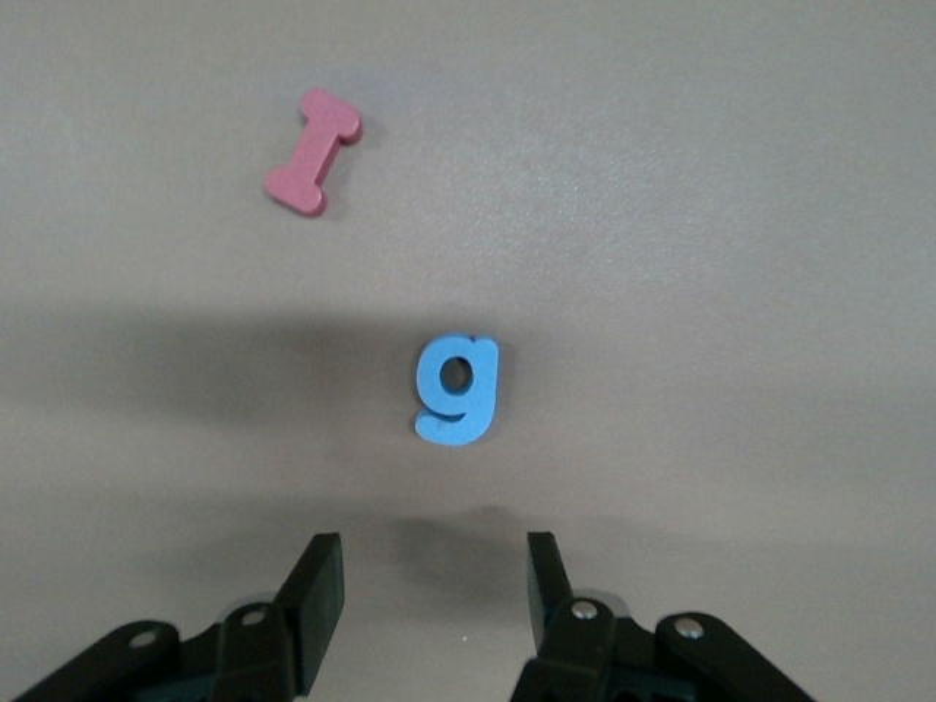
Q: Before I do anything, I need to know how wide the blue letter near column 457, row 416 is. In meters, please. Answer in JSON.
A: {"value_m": 0.022}
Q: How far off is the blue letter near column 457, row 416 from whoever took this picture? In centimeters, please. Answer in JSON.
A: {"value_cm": 16.8}
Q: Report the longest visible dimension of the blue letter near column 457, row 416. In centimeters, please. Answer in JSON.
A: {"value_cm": 3.2}
